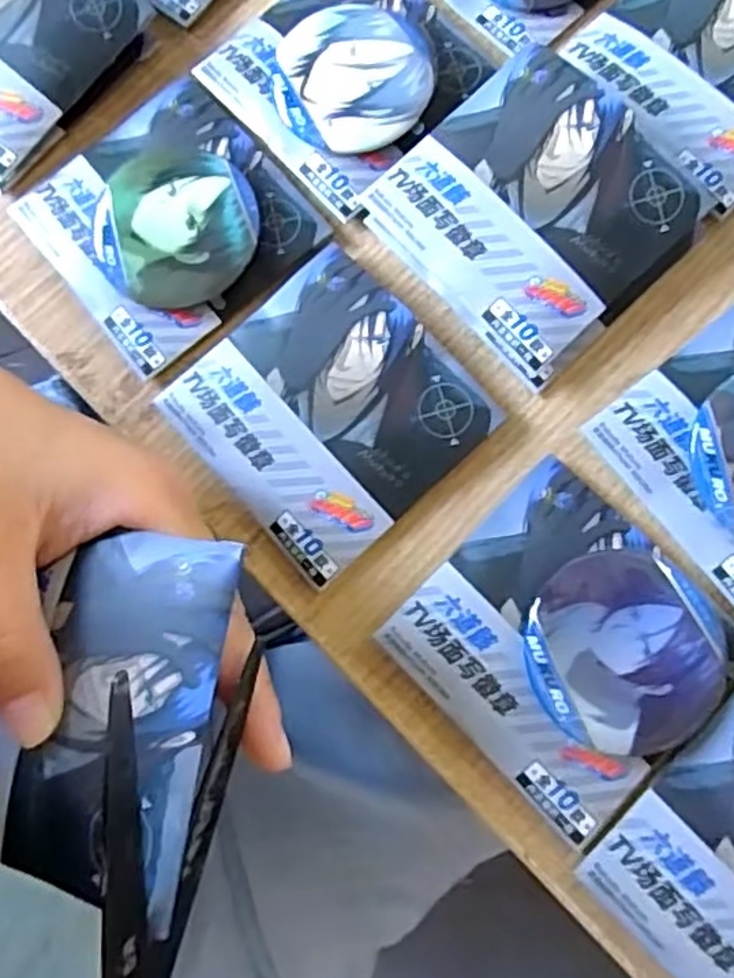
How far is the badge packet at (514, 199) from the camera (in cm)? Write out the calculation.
Opposite edges: (435, 293), (630, 109)
True span ~ 8.8 cm
Span in the image = sqrt((630 - 435)**2 + (293 - 109)**2) = 268 px
Focal length ~ 790 px
Depth = focal length * true span / span in the image = 790 * 8.8 / 268 = 25.9 cm
